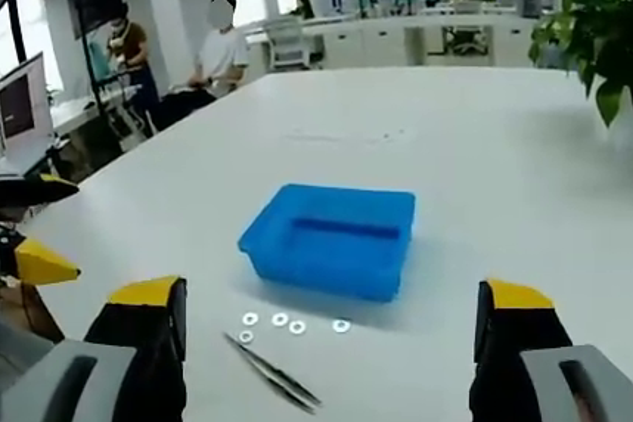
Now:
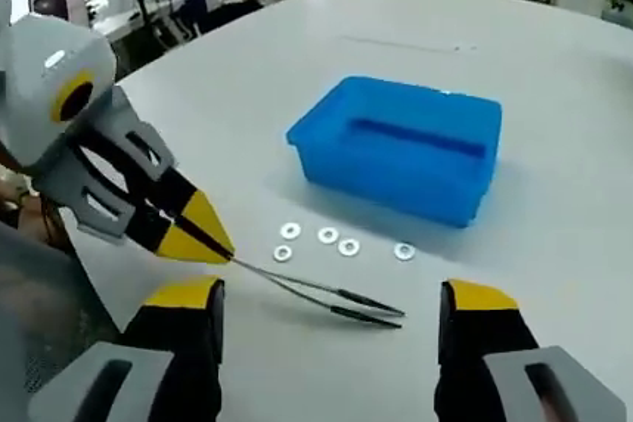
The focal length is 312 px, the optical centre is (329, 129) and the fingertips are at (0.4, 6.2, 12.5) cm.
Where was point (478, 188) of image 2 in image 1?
[391, 271]
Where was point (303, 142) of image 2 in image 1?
[252, 249]
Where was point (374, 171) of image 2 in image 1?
[309, 268]
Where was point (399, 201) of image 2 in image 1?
[333, 287]
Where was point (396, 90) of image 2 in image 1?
[325, 193]
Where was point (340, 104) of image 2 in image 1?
[281, 208]
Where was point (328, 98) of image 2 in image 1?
[270, 205]
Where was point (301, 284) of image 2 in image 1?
[262, 362]
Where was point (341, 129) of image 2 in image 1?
[284, 230]
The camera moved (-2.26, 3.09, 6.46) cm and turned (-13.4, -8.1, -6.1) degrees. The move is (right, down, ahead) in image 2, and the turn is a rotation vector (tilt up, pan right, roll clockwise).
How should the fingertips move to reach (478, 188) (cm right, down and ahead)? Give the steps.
Same point in image 1: (391, 271)
Lens distortion: too large to triangulate
Depth ≈ 18.8 cm
Right of the camera ≈ 9.9 cm
Down from the camera ≈ 3.9 cm
Offset = (right, down, depth) − fingertips = (9.9, 3.9, 18.8) − (0.4, 6.2, 12.5) = (9.5, -2.3, 6.3) cm
Would the fingertips close on that exact spot? no
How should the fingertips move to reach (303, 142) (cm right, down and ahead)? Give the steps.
Same point in image 1: (252, 249)
Lens distortion: too large to triangulate
Depth ≈ 25.0 cm
Right of the camera = (x − centre x) × depth / focal length = (303 − 329) × 25.0 / 312 = -2.1 cm
Down from the camera = (y − centre y) × depth / focal length = (142 − 129) × 25.0 / 312 = 1.0 cm
Offset = (right, down, depth) − fingertips = (-2.1, 1.0, 25.0) − (0.4, 6.2, 12.5) = (-2.5, -5.2, 12.5) cm
Would the fingertips close on that exact spot? no
